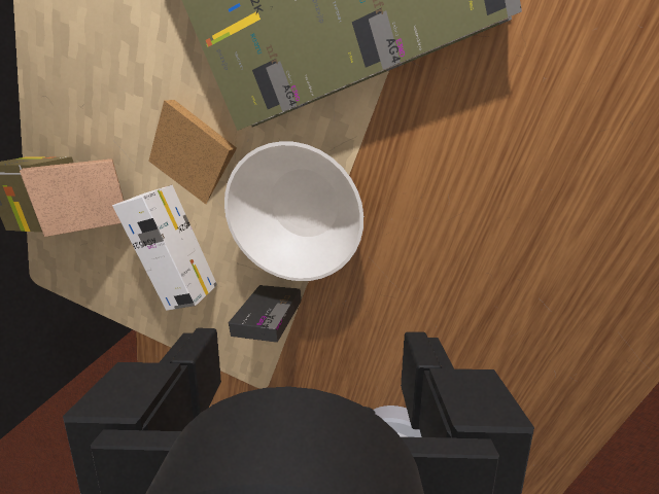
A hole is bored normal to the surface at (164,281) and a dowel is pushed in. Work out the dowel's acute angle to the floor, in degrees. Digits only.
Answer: 90
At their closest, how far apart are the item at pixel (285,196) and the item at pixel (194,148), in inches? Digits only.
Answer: 1.1
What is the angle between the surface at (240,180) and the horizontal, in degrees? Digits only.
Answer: 67
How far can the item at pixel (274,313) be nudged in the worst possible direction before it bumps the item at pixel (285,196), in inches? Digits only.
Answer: 1.3
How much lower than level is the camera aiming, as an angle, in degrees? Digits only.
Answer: 63
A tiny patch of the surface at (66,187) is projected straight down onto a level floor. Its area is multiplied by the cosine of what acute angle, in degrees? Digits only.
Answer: 43
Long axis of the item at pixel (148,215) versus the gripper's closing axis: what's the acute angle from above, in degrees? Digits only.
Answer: 72
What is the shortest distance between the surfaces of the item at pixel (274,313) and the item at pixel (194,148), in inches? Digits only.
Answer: 4.0
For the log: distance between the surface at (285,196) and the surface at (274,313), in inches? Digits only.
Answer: 4.4
